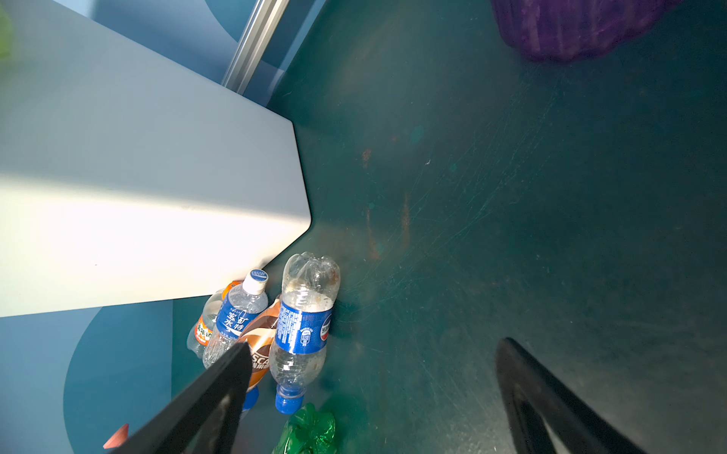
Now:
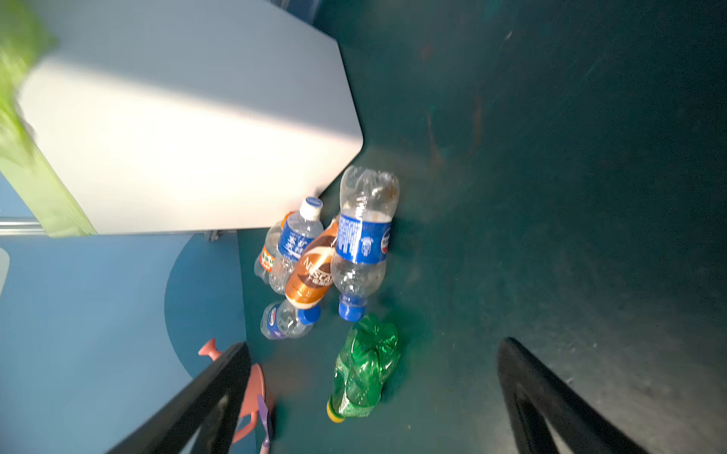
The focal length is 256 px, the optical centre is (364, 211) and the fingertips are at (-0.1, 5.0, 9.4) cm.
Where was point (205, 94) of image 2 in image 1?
[144, 190]
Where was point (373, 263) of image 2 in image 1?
[312, 353]
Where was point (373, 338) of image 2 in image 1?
[308, 434]
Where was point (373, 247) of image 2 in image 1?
[313, 337]
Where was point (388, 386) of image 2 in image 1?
out of view
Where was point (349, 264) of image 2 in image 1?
[286, 355]
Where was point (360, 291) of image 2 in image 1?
[298, 382]
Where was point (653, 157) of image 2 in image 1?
[524, 287]
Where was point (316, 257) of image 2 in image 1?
[255, 339]
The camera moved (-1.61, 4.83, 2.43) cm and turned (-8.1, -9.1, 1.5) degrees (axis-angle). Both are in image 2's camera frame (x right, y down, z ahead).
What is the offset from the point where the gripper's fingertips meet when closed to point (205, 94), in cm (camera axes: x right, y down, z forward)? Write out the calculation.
In image 1: (144, 190)
Lens distortion: small, but non-square pixels can throw off triangulation
Depth ≈ 21.9 cm
Right of the camera ≈ -13.7 cm
Down from the camera ≈ -9.3 cm
From the fingertips = (right, down, depth) − fingertips = (-13.7, -9.3, 21.9) − (-0.1, 5.0, 9.4) = (-13.6, -14.3, 12.5) cm
Between the fingers? no
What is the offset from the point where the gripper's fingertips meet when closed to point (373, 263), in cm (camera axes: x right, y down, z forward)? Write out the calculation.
In image 1: (312, 353)
Lens distortion: small, but non-square pixels can throw off triangulation
Depth ≈ 26.1 cm
Right of the camera ≈ 0.9 cm
Down from the camera ≈ 5.0 cm
From the fingertips = (right, down, depth) − fingertips = (0.9, 5.0, 26.1) − (-0.1, 5.0, 9.4) = (1.0, 0.0, 16.7) cm
Between the fingers? no
